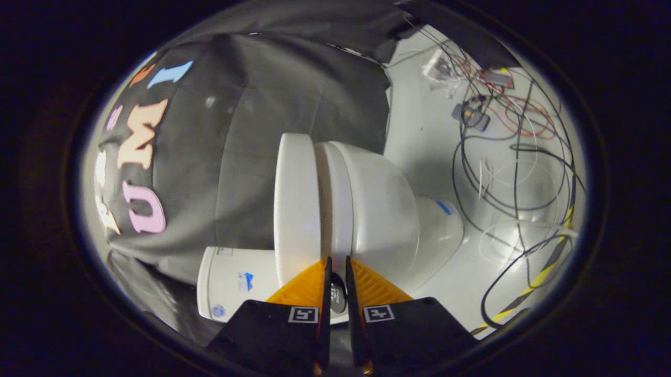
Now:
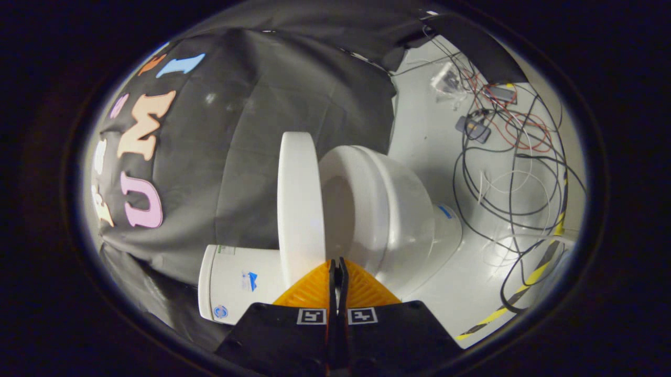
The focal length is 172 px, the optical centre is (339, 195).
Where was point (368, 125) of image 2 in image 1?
[362, 120]
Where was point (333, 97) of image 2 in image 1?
[324, 93]
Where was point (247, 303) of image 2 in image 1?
[241, 301]
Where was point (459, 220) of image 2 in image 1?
[460, 216]
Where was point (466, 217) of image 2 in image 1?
[468, 213]
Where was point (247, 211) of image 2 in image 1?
[245, 213]
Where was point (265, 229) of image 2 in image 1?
[263, 229]
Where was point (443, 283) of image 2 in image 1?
[445, 283]
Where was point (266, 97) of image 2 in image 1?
[256, 98]
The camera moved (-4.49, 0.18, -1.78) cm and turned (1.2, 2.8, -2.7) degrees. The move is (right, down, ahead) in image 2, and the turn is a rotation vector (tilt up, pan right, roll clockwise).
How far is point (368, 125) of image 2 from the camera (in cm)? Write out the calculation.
Same point in image 1: (362, 120)
Lens distortion: too large to triangulate
Depth ≈ 70.5 cm
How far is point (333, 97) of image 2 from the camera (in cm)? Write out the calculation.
Same point in image 1: (324, 93)
Lens distortion: too large to triangulate
Depth ≈ 63.3 cm
